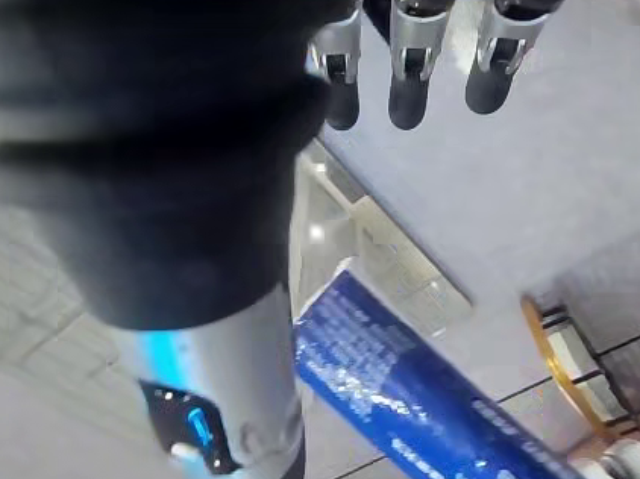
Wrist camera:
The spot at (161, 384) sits 3.0 inches from the camera.
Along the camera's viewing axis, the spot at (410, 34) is 6.7 inches out.
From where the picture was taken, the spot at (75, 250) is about 2.4 inches away.
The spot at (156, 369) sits 2.9 inches from the camera.
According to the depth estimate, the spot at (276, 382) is 3.3 inches from the camera.
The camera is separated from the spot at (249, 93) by 2.4 inches.
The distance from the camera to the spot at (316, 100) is 2.9 inches.
